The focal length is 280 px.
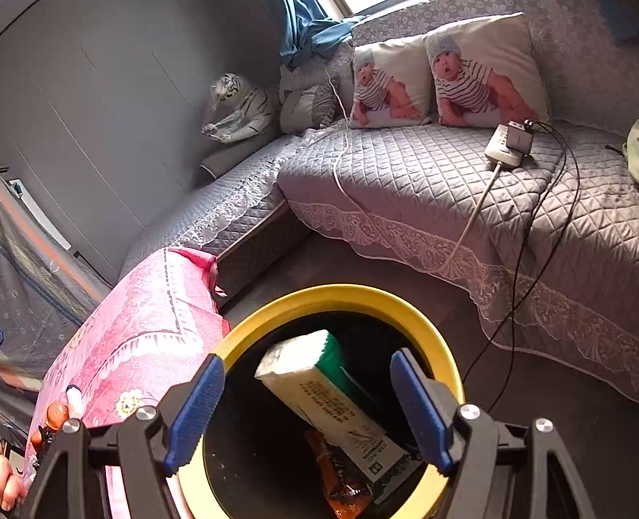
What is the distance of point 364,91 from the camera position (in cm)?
96.6

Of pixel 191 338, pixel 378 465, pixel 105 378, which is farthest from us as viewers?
pixel 191 338

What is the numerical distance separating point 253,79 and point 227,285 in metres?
1.57

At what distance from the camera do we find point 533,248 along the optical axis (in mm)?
370

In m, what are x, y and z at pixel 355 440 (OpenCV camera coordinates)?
(0.047, 0.223, 0.297)

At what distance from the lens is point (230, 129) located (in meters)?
1.66

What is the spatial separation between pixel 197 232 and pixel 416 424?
1.15m

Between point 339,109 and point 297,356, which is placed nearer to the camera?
point 297,356

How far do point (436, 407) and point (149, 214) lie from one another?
2.16 m

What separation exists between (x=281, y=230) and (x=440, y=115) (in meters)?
0.82

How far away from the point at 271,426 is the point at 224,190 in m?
1.21

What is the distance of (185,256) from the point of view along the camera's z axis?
746 millimetres

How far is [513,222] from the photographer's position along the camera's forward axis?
385mm

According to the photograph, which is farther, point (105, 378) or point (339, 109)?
point (339, 109)

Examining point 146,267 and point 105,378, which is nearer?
point 105,378

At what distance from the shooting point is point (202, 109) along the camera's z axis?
172.9 centimetres

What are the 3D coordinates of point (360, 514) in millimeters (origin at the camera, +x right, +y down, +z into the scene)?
(55, 303, 232)

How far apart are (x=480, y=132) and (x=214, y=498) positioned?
92.7 cm

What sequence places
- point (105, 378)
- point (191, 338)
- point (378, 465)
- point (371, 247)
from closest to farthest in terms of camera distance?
point (378, 465) → point (105, 378) → point (191, 338) → point (371, 247)

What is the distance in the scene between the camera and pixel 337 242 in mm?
1277

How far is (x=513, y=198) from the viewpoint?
1.305 ft

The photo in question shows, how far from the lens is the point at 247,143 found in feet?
5.59

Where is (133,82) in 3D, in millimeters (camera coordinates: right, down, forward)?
(-1281, -1300, 1374)
